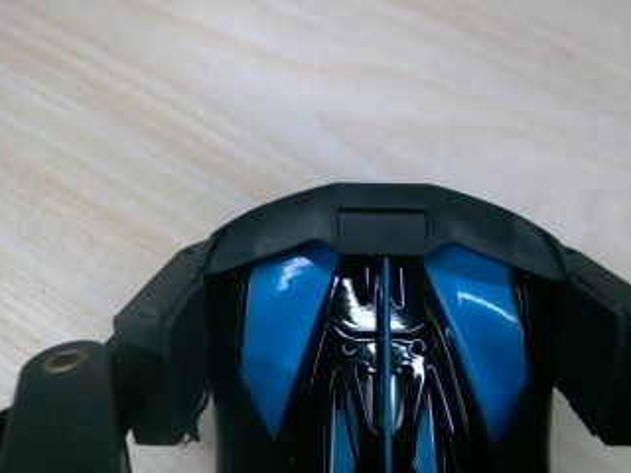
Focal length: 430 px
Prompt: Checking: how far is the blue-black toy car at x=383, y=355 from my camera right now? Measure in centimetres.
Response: Maybe 7.1 cm.

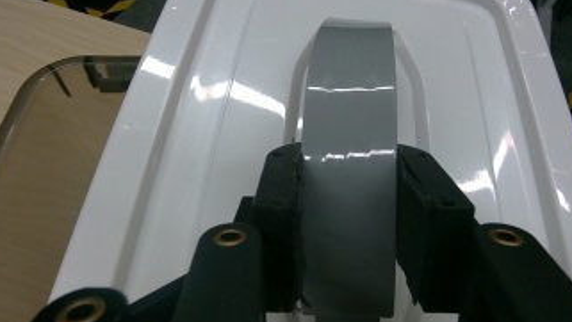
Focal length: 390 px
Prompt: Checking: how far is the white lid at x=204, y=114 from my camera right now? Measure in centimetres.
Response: Maybe 14.2 cm.

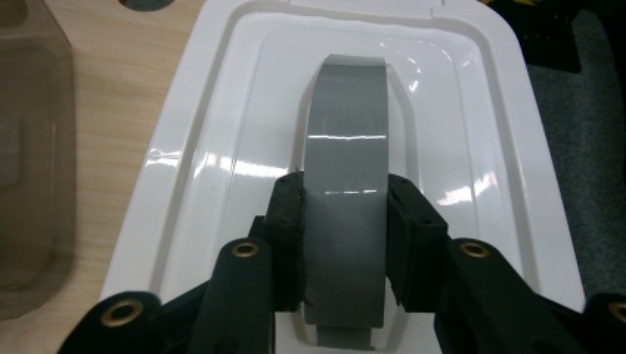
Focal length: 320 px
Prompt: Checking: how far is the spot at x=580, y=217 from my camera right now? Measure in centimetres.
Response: Maybe 91.6 cm.

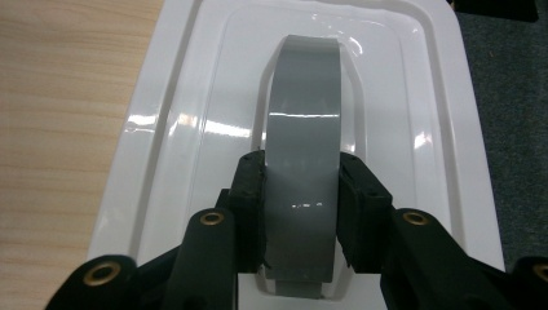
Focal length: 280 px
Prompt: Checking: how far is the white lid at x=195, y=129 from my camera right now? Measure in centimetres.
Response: Maybe 13.5 cm.

